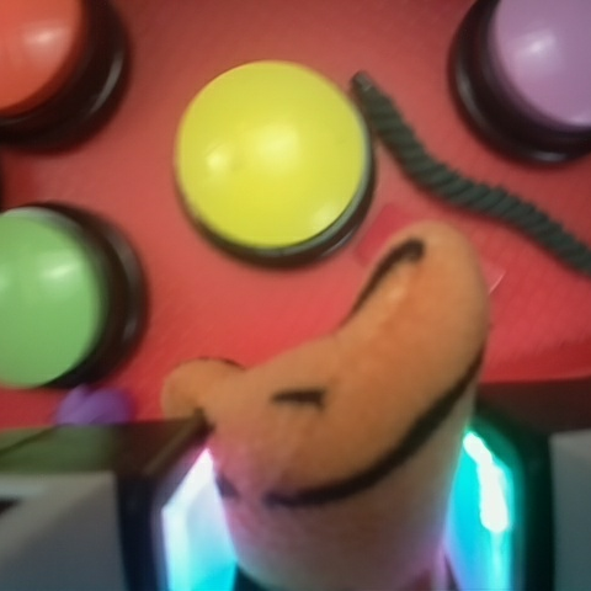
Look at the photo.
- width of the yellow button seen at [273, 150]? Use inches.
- 2.8 inches.
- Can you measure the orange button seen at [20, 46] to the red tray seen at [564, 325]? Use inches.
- 10.3 inches.
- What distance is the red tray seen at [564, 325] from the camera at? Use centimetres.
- 19.0 centimetres.
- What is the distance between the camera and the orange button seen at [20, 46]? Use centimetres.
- 14.1 centimetres.
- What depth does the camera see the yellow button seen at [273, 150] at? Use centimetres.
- 14.6 centimetres.
